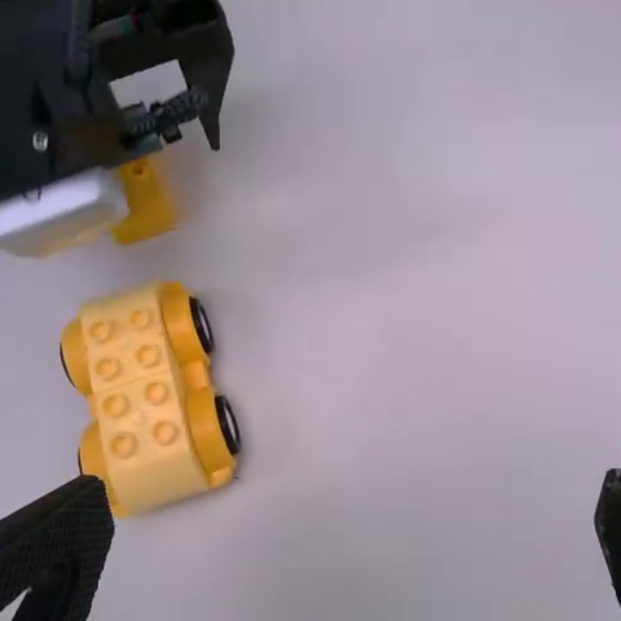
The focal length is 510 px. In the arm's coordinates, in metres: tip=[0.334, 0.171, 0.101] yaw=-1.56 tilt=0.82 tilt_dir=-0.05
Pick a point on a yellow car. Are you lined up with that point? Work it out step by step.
Yellow car: at (161, 440)
Where the gripper would land if lowered vertically: (333, 508)
Gap right in the picture ≈ -0.067 m
Gap up in the picture ≈ 0.024 m
Picture right, in the arm's axes = (cos(yaw), sin(yaw)) = (cos(-1.56), sin(-1.56)) = (0.011, -1.000)
Picture up, in the arm's axes = (-sin(yaw), cos(yaw)) = (1.000, 0.011)
Move = gap right * picture right + gap up * picture up = -0.067 * (0.011, -1.000) + 0.024 * (1.000, 0.011) = (0.023, 0.067) m
Target = tip + move = (0.334, 0.171) + (0.023, 0.067) = (0.357, 0.238) m
Length of the move = sqrt(0.023^2 + 0.067^2) = 0.071 m
Lined up (within 0.02 m)? 0.071 >= 0.02, so no
